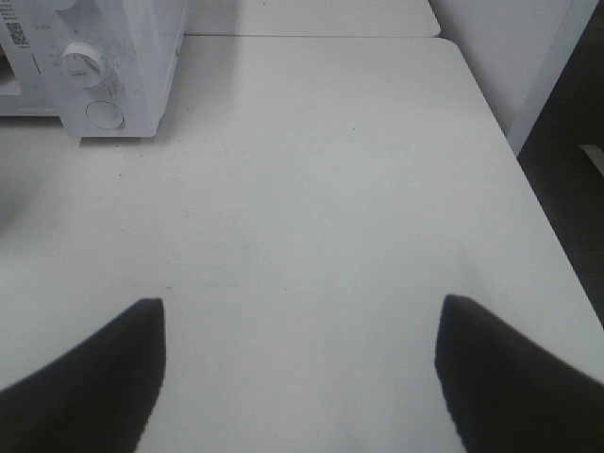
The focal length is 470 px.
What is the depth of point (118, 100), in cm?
47.3
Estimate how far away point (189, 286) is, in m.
0.40
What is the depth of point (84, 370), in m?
0.08
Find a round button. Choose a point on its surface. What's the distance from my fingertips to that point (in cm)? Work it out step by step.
Where the fingertips would meet: pixel (302, 330), depth ≈ 12.0 cm
Round button: pixel (104, 113), depth ≈ 48.5 cm
Ahead = object depth - fingertip depth = 48.5 - 12.0 = 36.5 cm
Right of the fingertips ≈ -20.2 cm
Down from the fingertips ≈ -12.7 cm
Straight-line distance = √(ahead² + right² + down²) = √(36.5² + (-20.2)² + (-12.7)²) = 43.6 cm
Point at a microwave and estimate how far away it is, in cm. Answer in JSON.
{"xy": [91, 63], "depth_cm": 42.5}
